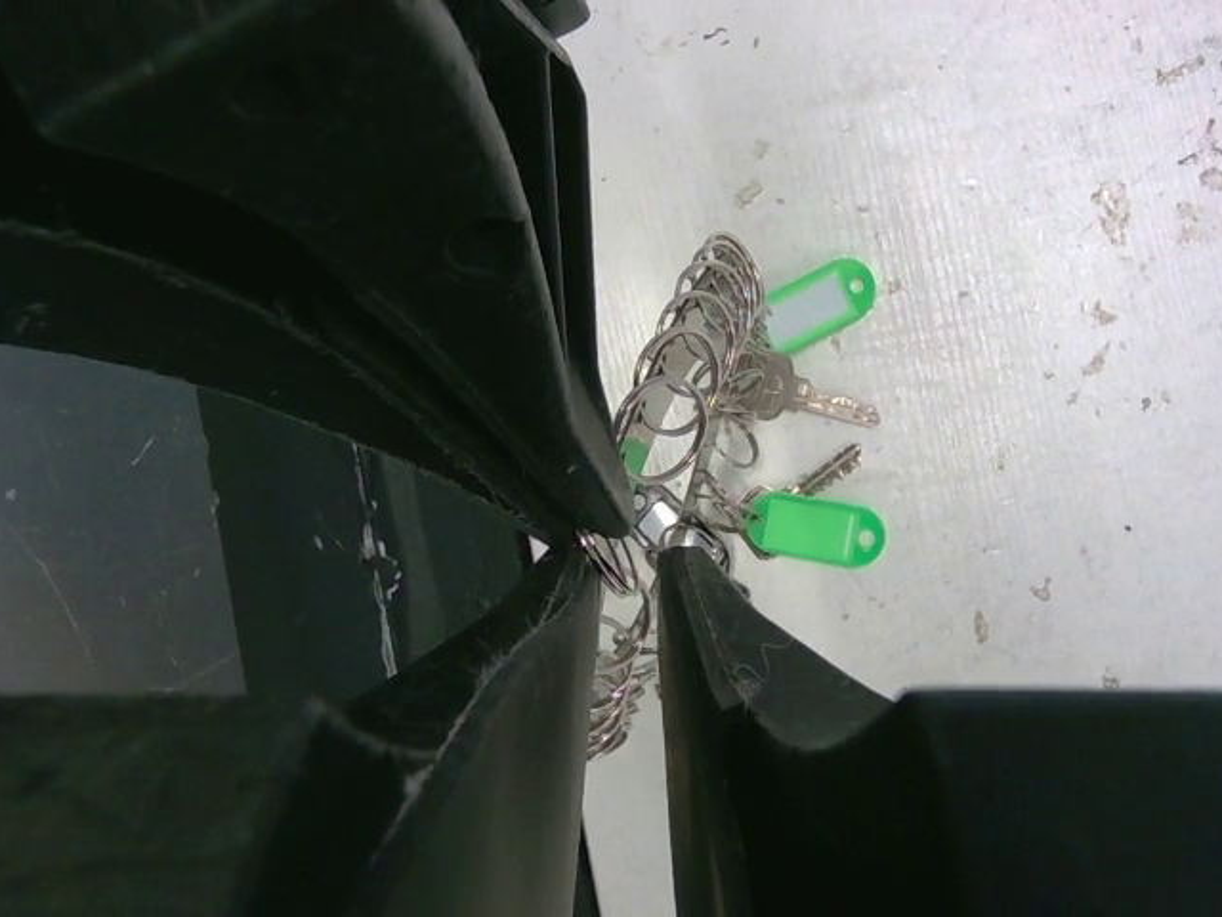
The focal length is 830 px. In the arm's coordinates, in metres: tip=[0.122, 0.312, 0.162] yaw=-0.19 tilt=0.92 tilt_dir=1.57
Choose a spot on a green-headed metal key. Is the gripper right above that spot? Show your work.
Green-headed metal key: at (814, 530)
Where the gripper would land: (626, 557)
Gap right in the image ≈ 0.029 m
Gap up in the image ≈ -0.004 m
Image right, in the arm's axes = (cos(yaw), sin(yaw)) = (cos(-0.19), sin(-0.19)) = (0.982, -0.189)
Image up, in the arm's axes = (-sin(yaw), cos(yaw)) = (0.189, 0.982)
Move = gap right × image right + gap up × image up = 0.029 × (0.982, -0.189) + (-0.004) × (0.189, 0.982) = (0.028, -0.009) m
New position = tip + move = (0.122, 0.312) + (0.028, -0.009) = (0.150, 0.303) m
Length of the move = √(0.028² + (-0.009)²) = 0.029 m
Lined up (within 0.02 m)? 0.029 ≥ 0.02, so no
